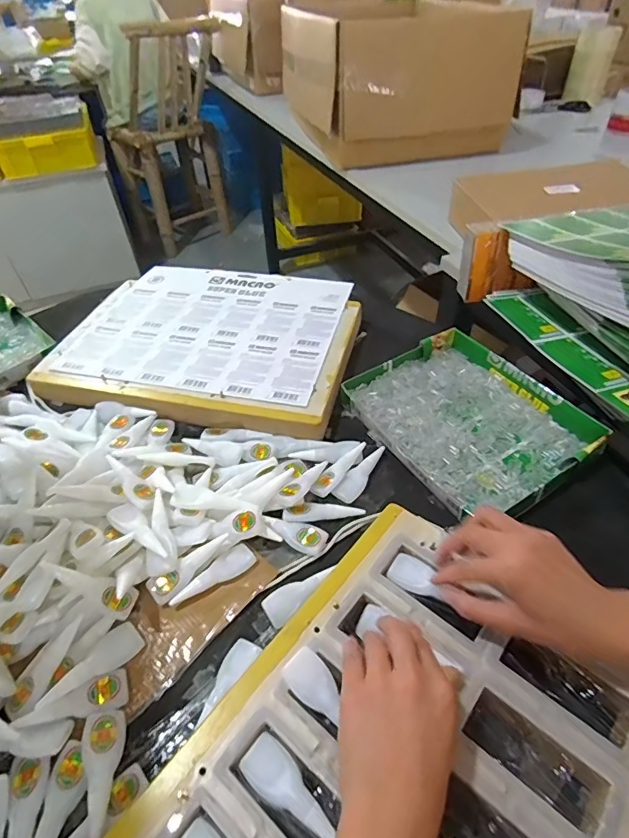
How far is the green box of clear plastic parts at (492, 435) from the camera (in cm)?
58.2
